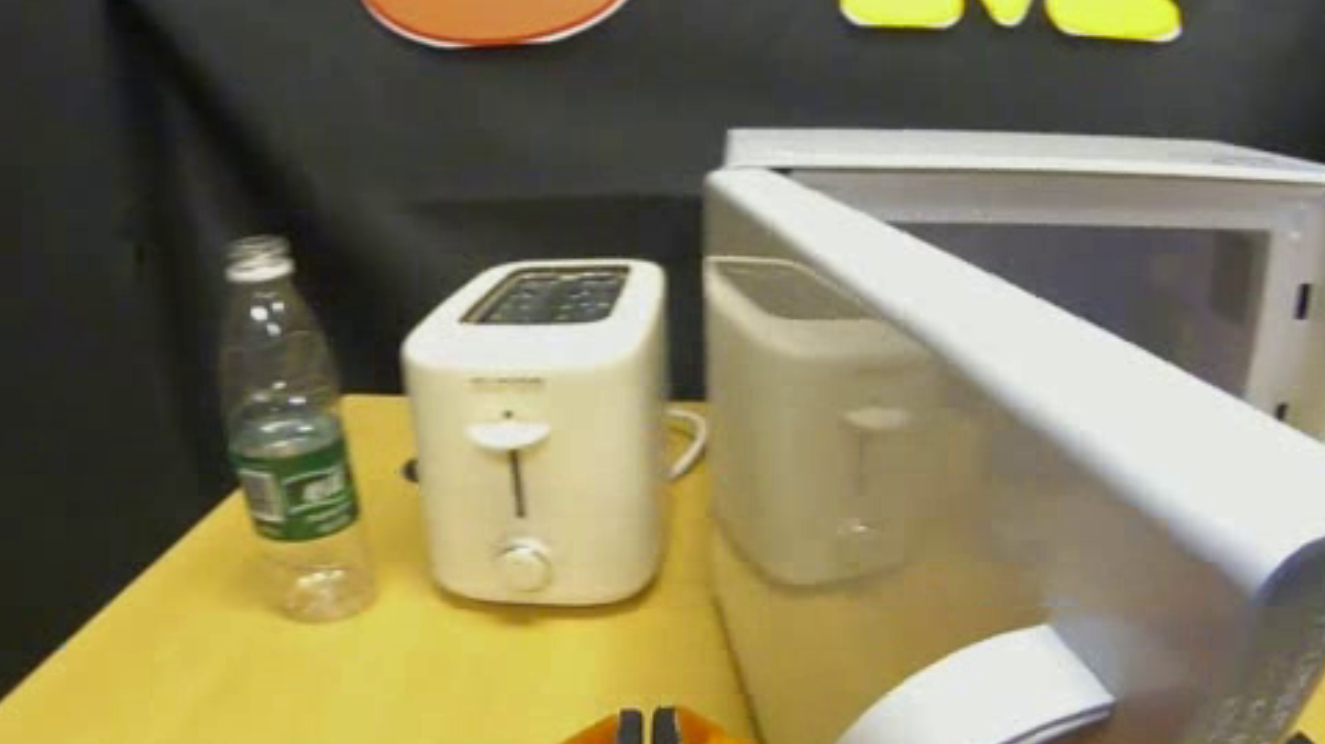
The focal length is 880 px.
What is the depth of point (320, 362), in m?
0.404
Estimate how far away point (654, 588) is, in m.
0.459
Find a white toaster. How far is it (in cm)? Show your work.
Pixel: (541, 343)
Opposite edges: (415, 434), (663, 431)
Size in pixels = √((663 - 415)² + (434 - 431)²) = 248 px
Actual size ≈ 12.3 cm
Depth = focal length × actual size / size in pixels = 880 × 12.3 / 248 = 43.6 cm
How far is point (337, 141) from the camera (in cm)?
72.3
